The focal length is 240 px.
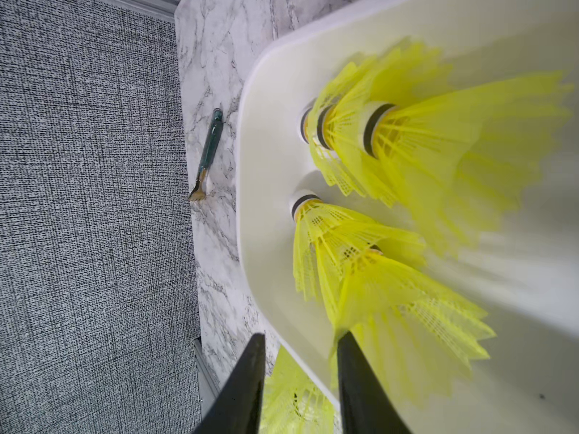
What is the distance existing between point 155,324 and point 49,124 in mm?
438

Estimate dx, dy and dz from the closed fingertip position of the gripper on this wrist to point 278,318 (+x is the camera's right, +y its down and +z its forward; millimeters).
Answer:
(-12, 15, 69)

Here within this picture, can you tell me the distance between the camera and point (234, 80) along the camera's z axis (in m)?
0.30

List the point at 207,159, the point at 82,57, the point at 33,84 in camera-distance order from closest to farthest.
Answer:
1. the point at 207,159
2. the point at 33,84
3. the point at 82,57

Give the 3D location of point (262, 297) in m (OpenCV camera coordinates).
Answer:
(-0.019, 0.054, 0.178)

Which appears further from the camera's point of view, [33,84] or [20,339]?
[20,339]

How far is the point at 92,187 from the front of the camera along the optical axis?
49.2 centimetres

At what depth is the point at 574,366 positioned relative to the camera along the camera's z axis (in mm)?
94

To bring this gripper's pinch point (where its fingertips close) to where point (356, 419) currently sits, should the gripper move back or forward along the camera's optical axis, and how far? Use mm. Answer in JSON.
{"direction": "back", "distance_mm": 31}

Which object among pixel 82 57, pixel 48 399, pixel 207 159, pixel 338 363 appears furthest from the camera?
pixel 48 399

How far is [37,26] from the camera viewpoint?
41.0 cm

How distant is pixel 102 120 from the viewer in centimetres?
48.1

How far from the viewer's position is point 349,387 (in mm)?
72

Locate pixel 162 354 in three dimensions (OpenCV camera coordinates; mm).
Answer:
(-317, 320, 631)

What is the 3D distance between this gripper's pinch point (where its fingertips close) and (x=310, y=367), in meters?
0.05

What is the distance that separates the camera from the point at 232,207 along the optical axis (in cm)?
35.9

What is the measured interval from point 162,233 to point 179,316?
0.689 ft

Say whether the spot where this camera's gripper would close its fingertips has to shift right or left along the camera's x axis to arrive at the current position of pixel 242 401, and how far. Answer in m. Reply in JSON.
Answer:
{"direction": "left", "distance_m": 0.017}

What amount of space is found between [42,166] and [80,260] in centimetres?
17.5

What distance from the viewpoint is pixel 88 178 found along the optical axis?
0.48m

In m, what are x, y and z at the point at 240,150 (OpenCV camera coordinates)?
(-0.035, -0.045, 0.176)

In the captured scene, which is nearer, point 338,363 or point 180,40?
point 338,363

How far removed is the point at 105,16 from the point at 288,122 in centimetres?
51.9

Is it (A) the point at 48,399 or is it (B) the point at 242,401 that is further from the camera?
(A) the point at 48,399

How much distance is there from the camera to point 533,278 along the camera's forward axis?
0.327 feet

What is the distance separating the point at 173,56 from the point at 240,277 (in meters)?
0.47

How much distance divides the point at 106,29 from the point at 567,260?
26.57 inches
